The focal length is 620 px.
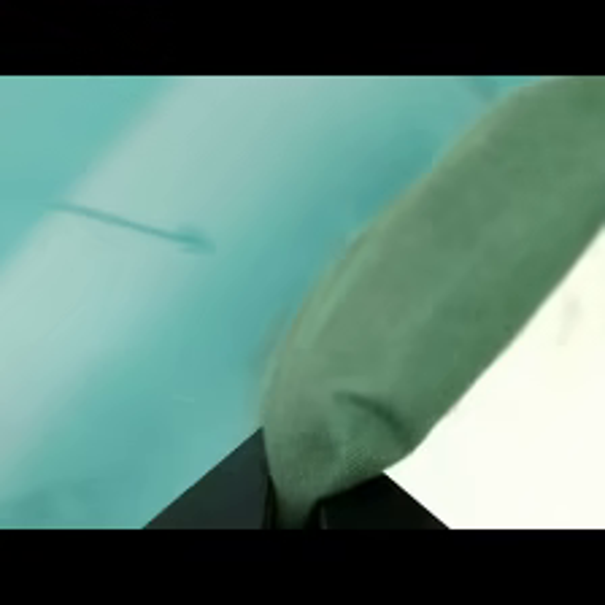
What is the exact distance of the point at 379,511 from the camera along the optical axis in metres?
0.135

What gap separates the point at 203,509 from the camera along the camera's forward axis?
0.136m
